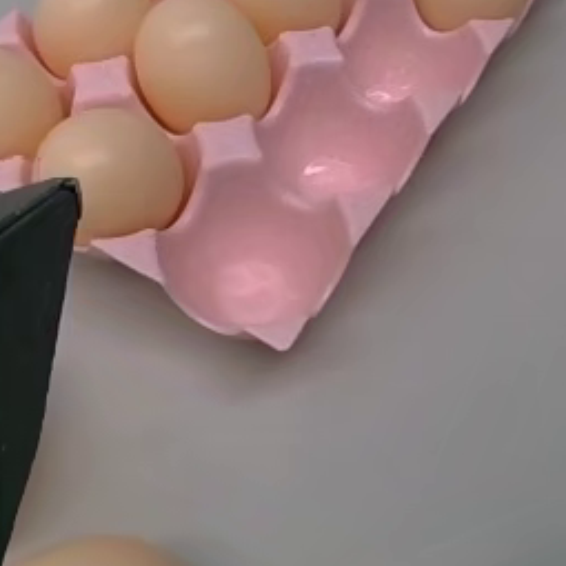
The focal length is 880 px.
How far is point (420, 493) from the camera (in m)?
0.207
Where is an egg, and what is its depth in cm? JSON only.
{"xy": [200, 56], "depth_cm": 24.7}
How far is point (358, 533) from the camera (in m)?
0.199
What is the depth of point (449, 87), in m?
0.279
